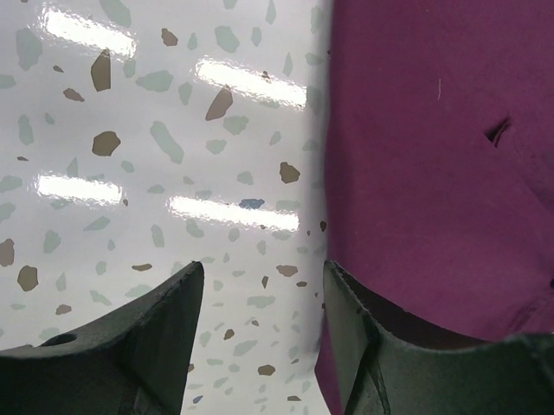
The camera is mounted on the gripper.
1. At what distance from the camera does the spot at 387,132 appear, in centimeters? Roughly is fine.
25 cm
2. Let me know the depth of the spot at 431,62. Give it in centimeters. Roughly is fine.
26 cm
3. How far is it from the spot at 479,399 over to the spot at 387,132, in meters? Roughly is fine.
0.23 m
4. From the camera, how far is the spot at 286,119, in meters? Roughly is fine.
0.25 m
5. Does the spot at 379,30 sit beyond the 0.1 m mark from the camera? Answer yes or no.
yes
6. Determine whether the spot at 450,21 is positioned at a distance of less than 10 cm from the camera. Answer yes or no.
no
